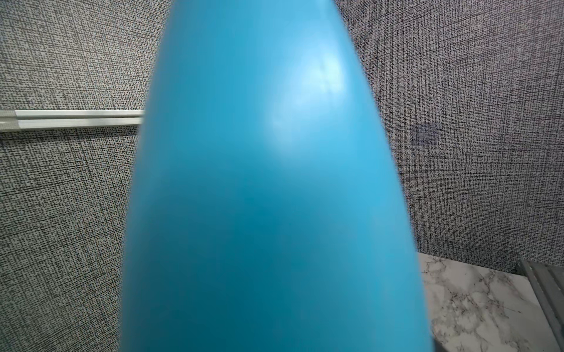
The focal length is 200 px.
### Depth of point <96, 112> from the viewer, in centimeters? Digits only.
39

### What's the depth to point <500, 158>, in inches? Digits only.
20

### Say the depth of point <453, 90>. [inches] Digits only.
21

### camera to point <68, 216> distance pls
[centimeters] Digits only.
39

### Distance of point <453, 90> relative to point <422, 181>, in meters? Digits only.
0.25

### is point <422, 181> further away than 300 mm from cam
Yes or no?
yes

